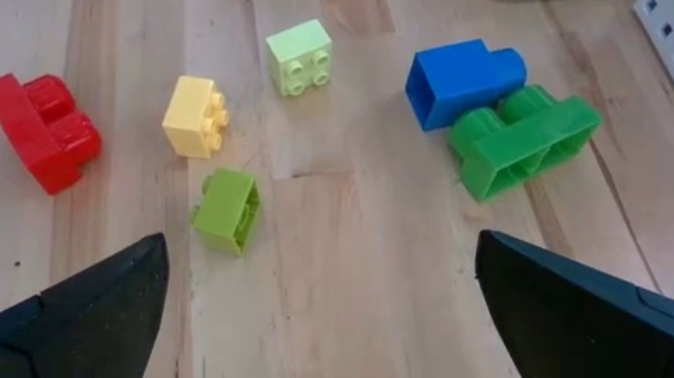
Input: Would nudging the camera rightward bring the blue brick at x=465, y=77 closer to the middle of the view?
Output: yes
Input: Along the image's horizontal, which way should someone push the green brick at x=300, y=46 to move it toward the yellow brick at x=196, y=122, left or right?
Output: left
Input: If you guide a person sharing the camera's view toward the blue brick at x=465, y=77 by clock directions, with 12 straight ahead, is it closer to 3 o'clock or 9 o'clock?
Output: 3 o'clock
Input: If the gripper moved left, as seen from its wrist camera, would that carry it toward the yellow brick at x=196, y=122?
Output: yes
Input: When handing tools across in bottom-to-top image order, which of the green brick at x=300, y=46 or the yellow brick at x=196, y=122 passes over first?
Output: the yellow brick
